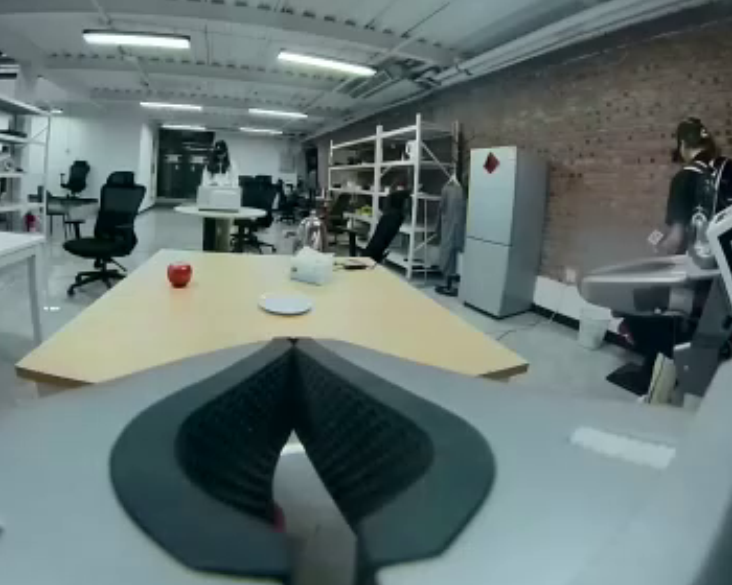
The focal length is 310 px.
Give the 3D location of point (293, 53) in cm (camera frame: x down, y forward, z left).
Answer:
(-244.9, 256.5, 65.6)

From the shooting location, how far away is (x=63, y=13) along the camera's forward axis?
1.23 meters

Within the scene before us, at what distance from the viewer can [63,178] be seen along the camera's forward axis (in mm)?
3864

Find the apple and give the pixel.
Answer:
(180, 274)

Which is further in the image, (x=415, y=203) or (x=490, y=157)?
(x=415, y=203)

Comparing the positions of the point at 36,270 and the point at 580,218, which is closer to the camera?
the point at 36,270

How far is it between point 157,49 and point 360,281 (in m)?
4.21

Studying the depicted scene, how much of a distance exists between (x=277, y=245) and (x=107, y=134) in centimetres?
388.2

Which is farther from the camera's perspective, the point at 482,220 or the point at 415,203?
the point at 415,203

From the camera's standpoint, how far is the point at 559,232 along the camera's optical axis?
2827 mm

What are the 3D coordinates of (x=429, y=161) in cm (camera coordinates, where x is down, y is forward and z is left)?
(-151.2, 360.6, -81.6)

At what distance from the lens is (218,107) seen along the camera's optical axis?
168.53 inches

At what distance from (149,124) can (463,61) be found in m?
5.35

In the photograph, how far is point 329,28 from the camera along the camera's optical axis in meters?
2.43

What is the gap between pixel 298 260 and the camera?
110.4 centimetres

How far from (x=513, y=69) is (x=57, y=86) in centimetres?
689.1

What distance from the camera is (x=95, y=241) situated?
2.13 metres

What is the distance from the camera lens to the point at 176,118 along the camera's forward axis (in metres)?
4.29
